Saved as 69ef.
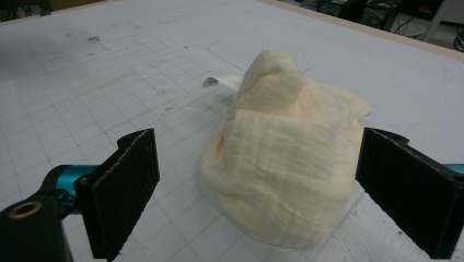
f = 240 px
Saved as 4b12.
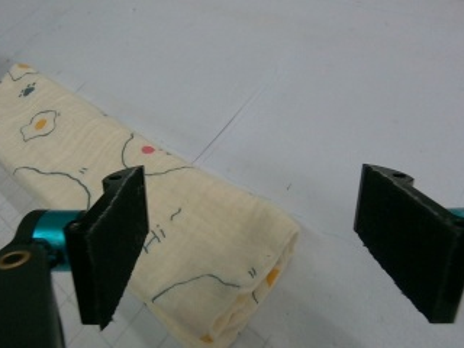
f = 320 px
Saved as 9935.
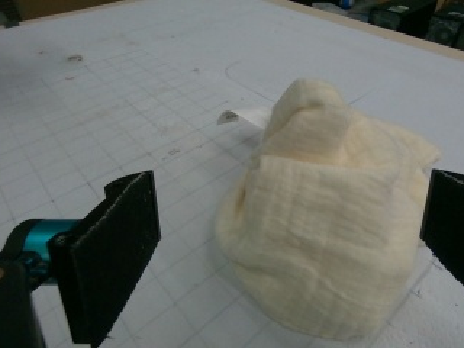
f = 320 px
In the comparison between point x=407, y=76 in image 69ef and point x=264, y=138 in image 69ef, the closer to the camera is point x=264, y=138 in image 69ef.
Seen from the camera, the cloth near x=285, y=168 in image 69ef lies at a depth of 0.138 m.
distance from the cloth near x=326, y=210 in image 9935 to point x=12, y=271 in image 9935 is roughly 0.112 m
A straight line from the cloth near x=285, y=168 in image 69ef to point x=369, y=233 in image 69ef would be 0.075 m long.
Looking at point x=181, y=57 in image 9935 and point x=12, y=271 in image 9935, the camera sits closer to point x=12, y=271 in image 9935.
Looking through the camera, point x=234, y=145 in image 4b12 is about 0.202 m away.
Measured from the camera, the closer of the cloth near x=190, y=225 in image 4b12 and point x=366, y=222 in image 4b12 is point x=366, y=222 in image 4b12.
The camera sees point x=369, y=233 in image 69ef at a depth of 0.153 m.
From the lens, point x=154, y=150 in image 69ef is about 0.100 m away.
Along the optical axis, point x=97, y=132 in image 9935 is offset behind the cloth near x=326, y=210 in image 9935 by 0.140 m.
